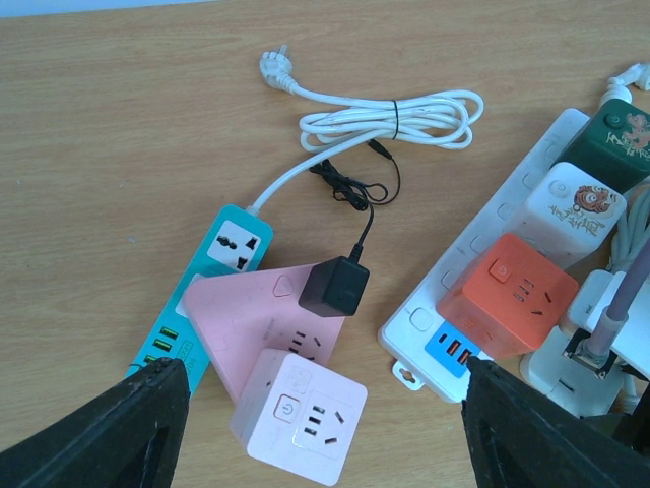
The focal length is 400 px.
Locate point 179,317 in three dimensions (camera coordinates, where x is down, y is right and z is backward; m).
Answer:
(0.057, -0.106, -0.293)

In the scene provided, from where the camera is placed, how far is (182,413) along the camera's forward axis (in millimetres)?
94

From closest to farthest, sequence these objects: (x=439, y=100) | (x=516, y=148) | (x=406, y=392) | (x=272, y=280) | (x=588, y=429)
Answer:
(x=588, y=429)
(x=272, y=280)
(x=406, y=392)
(x=439, y=100)
(x=516, y=148)

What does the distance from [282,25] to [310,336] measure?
36.8 centimetres

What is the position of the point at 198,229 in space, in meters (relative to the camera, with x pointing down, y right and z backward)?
(-0.011, -0.114, -0.367)

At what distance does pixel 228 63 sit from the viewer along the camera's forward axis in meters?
0.444

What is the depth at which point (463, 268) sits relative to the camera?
32.2 centimetres

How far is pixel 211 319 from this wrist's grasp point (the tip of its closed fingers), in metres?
0.195

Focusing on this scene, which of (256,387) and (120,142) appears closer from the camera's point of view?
(256,387)

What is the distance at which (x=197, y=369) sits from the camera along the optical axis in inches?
11.49

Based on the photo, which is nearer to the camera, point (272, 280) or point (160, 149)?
point (272, 280)

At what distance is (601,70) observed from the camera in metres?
0.443

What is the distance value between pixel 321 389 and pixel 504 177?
0.928ft

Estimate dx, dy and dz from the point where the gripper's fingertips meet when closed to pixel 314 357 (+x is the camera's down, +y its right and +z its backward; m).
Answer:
(0.052, -0.006, -0.200)

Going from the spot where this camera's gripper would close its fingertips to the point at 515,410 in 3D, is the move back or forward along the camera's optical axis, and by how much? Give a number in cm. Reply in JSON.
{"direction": "back", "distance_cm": 2.6}

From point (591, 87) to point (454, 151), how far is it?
0.184 meters

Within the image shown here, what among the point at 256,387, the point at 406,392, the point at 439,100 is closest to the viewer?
the point at 256,387

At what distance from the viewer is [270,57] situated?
1.347ft

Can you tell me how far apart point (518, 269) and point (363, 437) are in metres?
0.169

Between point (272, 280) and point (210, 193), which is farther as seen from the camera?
point (210, 193)

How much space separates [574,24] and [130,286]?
569 mm

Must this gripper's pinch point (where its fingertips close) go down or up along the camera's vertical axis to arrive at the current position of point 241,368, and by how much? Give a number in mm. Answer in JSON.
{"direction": "down", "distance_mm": 54}

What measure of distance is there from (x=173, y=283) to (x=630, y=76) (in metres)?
0.517

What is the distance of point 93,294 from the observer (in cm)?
34.3

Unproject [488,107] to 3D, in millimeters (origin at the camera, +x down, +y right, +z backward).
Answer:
(-143, 178, -423)

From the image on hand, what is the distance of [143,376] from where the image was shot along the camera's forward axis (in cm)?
7.9

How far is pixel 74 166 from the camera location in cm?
39.1
